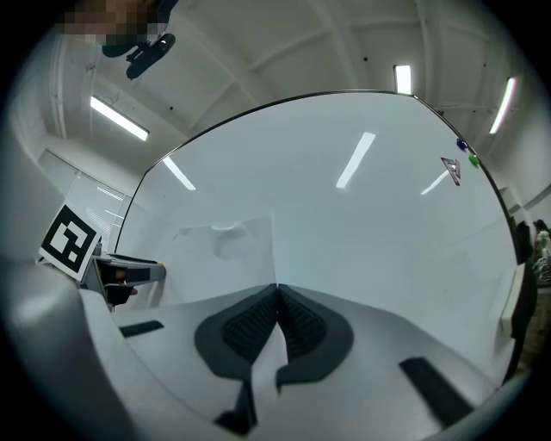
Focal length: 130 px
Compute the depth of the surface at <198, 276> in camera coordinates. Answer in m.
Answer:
about 0.150 meters
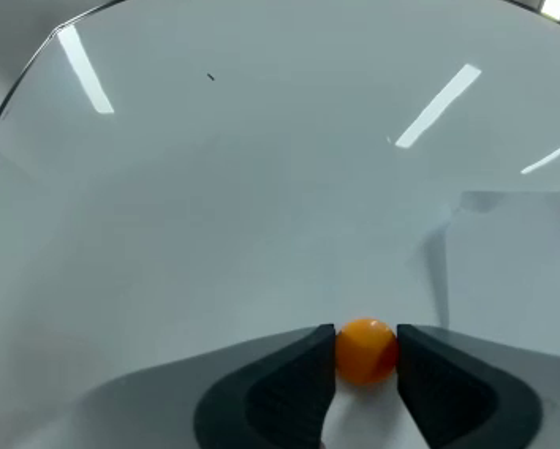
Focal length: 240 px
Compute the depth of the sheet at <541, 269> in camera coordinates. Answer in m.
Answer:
about 0.085 meters
